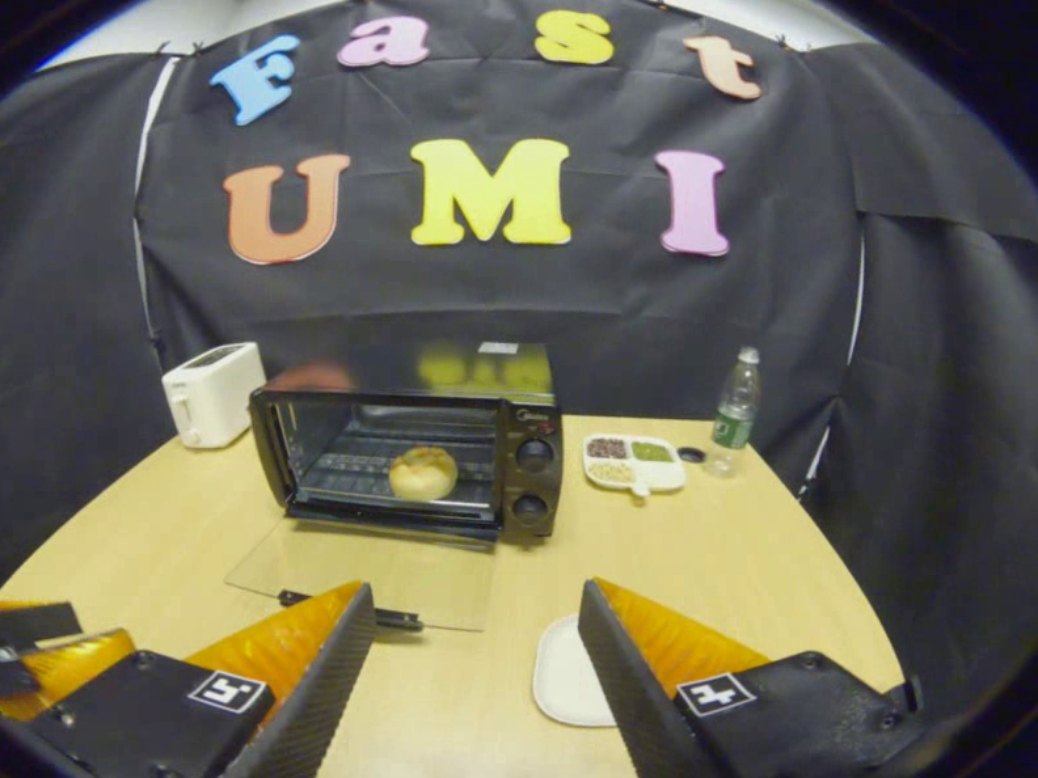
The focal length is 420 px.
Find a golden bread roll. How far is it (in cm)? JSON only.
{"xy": [425, 468], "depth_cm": 52.5}
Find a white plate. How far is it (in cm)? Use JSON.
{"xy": [570, 701], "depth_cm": 27.3}
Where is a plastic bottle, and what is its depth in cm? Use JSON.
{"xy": [739, 396], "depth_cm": 53.8}
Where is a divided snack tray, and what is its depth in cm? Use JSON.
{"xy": [628, 461], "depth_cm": 61.1}
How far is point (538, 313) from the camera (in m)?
0.903
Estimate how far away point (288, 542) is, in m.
0.480
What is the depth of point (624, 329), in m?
0.890
